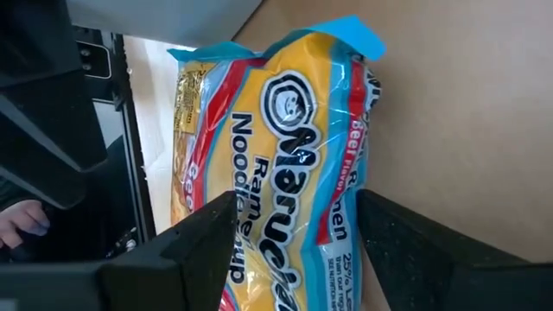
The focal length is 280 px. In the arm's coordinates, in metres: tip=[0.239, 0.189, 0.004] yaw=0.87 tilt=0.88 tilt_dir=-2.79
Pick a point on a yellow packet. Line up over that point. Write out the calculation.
Yellow packet: pixel (294, 147)
Spot straight below the gripper: (304, 203)
Offset right in the picture ≈ 0.012 m, ignoring height (the point only appears left of the landing spot because of the viewpoint)
Offset up in the picture ≈ 0.020 m
Picture right, in the arm's axes = (cos(yaw), sin(yaw)) = (cos(0.87), sin(0.87)) = (0.645, 0.764)
Picture up, in the arm's axes = (-sin(yaw), cos(yaw)) = (-0.764, 0.645)
Move = offset right * picture right + offset up * picture up = 0.012 * (0.645, 0.764) + 0.020 * (-0.764, 0.645) = (-0.008, 0.022) m
New position = tip + move = (0.239, 0.189) + (-0.008, 0.022) = (0.231, 0.211) m
Distance to move = sqrt((-0.008)^2 + 0.022^2) = 0.023 m
Already lined up (within 0.02 m)? 0.023 >= 0.02, so no
